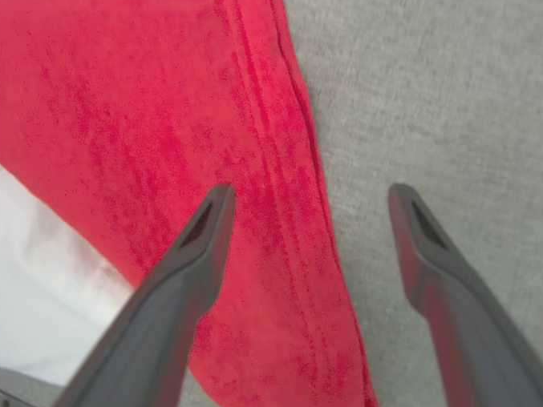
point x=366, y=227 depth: 0.14m.
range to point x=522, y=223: 0.13m.
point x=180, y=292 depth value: 0.08m.
